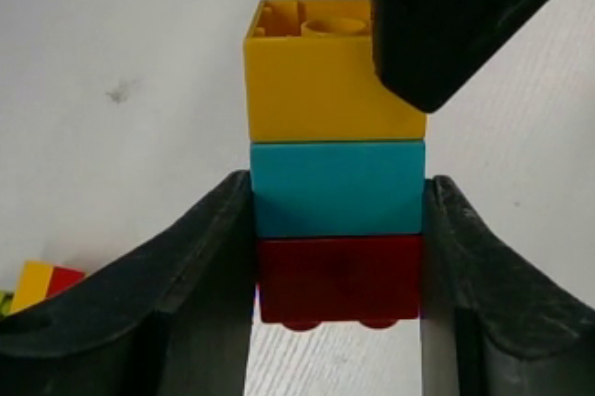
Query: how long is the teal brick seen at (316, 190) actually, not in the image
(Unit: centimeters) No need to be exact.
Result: approximately 3 cm
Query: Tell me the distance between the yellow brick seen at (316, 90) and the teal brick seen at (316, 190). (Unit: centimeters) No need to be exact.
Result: approximately 2 cm
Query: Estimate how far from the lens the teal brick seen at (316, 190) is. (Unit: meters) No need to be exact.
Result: approximately 0.13 m
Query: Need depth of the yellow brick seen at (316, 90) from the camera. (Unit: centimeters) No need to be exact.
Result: approximately 12 cm
